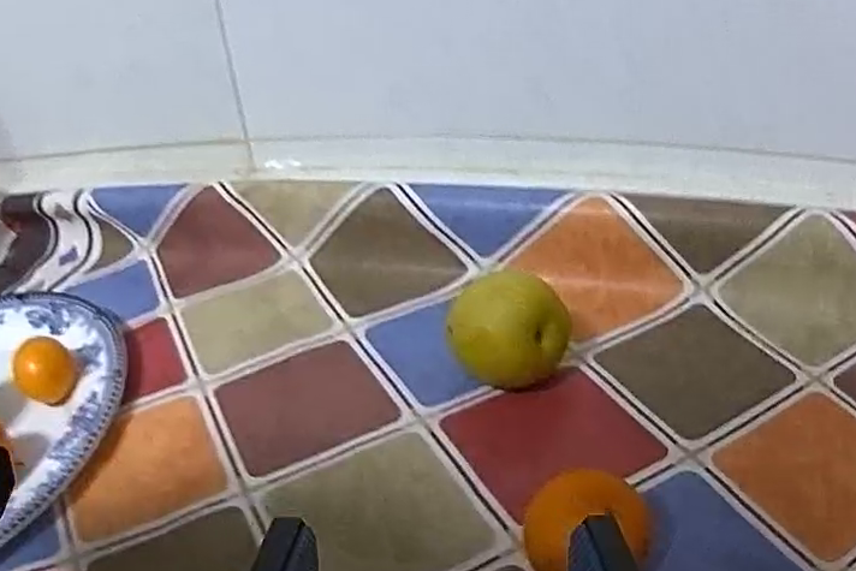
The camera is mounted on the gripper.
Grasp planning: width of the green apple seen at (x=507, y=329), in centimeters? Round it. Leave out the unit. 5
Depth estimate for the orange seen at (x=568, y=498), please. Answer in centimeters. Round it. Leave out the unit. 22
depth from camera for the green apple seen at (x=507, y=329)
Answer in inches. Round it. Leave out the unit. 11
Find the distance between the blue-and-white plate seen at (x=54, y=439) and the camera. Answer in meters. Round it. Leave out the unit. 0.30
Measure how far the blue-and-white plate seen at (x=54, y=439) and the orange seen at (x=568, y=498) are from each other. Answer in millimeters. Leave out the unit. 227
